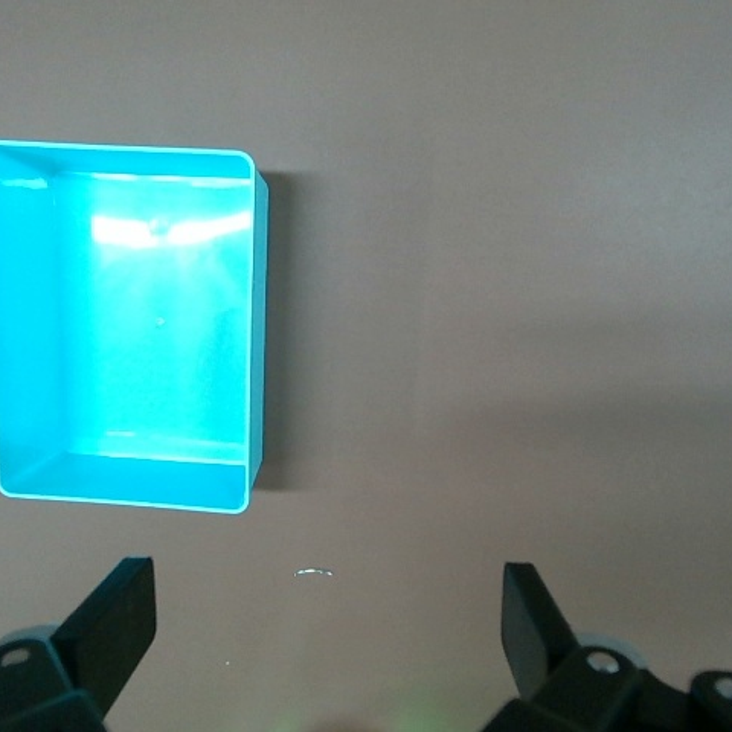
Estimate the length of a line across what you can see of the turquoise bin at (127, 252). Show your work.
Actual span ≈ 32.3 cm
Opposite edges: (114, 503), (122, 146)
Apparent span = √((122 − 114)² + (503 − 146)²) = 357 px
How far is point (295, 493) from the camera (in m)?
0.648
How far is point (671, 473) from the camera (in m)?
0.628
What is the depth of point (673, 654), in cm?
66.7
